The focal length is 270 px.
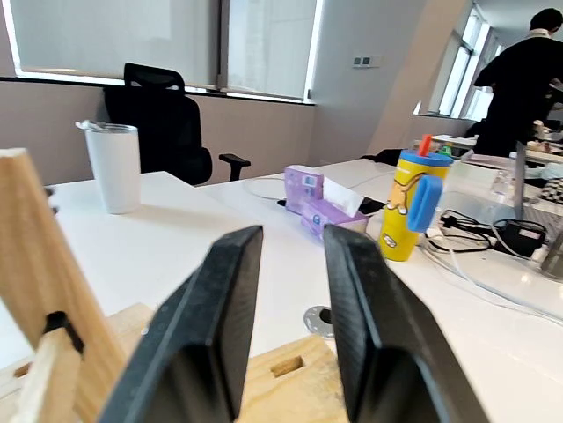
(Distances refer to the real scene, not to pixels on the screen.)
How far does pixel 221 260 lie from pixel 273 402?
0.723 ft

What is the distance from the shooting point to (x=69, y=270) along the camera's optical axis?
0.504ft

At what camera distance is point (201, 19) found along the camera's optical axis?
1636 millimetres

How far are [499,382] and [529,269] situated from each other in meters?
0.377

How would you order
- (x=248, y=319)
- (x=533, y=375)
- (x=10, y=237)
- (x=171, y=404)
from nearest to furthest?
(x=171, y=404)
(x=248, y=319)
(x=10, y=237)
(x=533, y=375)

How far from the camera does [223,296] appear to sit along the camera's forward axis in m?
0.061

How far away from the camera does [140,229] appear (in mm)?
520

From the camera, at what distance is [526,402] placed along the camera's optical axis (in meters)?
0.282

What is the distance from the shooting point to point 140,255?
0.445 meters

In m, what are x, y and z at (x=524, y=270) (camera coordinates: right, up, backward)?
(0.489, -0.098, -0.547)

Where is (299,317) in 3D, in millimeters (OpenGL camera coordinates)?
(17, -127, -360)

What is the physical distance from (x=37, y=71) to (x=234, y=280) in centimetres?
175.5

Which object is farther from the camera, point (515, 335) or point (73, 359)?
point (515, 335)

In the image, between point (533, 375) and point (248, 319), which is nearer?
point (248, 319)

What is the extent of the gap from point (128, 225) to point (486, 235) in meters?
0.820

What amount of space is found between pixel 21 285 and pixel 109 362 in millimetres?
76

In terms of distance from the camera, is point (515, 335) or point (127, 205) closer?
point (515, 335)

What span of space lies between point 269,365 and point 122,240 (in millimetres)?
366

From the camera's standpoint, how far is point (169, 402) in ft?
0.171

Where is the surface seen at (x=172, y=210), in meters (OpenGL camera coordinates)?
(-0.264, 0.031, -0.617)

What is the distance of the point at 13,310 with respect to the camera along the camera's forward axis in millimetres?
143

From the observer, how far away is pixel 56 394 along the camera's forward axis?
129 millimetres

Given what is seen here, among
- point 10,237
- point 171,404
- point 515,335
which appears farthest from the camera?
point 515,335
